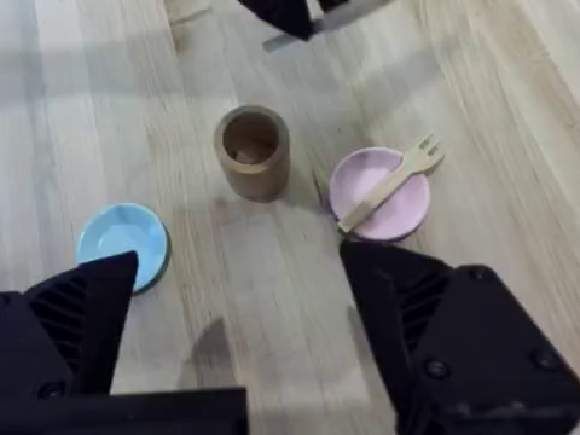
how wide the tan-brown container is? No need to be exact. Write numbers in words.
five centimetres

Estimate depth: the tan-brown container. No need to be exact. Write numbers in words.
thirty-six centimetres

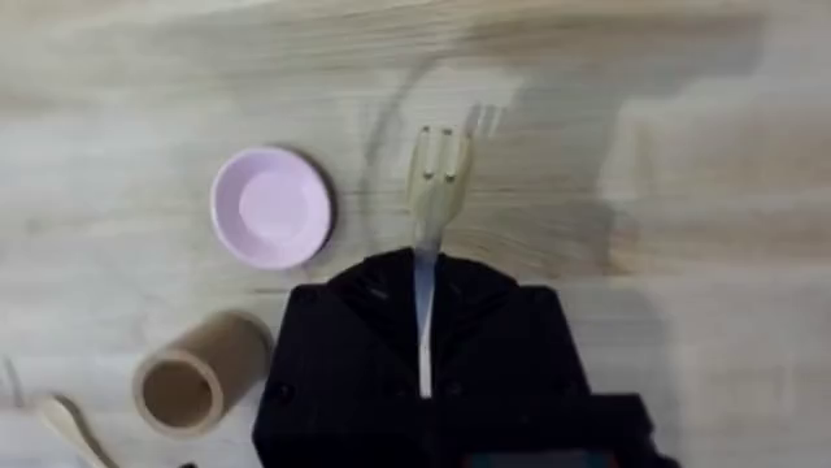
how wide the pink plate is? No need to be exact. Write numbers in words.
eight centimetres

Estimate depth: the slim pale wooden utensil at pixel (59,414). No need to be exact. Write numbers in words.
thirty-five centimetres

